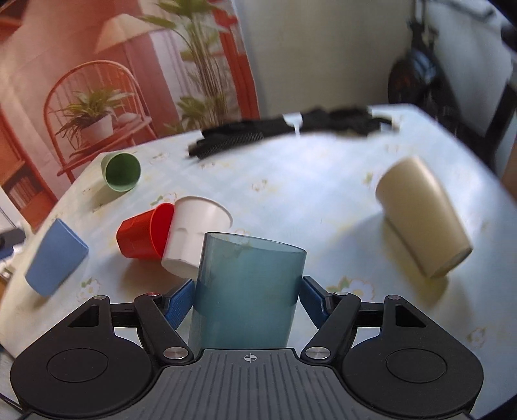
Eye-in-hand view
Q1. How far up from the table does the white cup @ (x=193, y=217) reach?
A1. 2.4 in

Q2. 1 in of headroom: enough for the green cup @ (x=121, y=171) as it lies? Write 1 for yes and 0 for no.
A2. 0

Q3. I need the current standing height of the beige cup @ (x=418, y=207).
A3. 2.8 in

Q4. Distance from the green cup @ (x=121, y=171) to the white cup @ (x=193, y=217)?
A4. 10.6 in

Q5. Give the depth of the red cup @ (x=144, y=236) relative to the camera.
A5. 8.9 in

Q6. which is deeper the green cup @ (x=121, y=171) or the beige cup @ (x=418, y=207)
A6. the green cup

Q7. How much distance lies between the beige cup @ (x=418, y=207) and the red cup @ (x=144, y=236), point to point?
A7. 10.3 in

